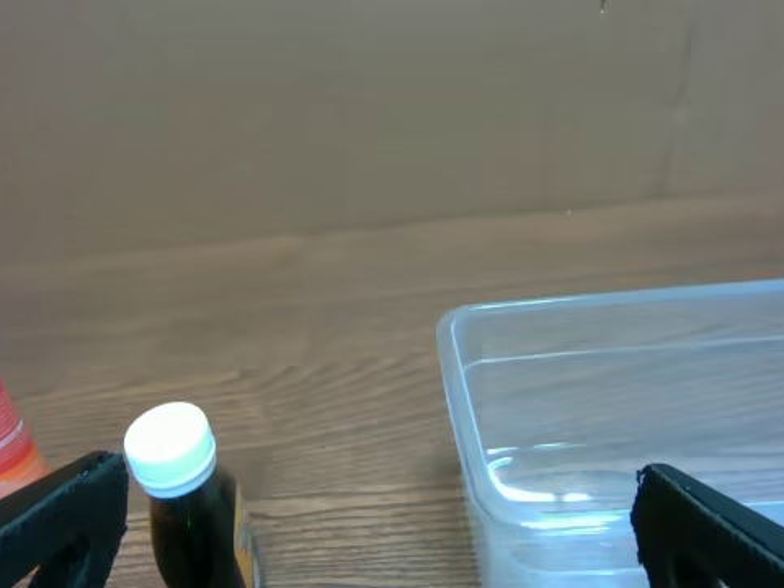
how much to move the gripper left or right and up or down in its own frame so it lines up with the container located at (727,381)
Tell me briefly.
Shift 7.8 in right and 4.0 in down.
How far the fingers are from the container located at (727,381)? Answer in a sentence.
The Euclidean distance from the gripper fingertips to the container located at (727,381) is 11.1 in.
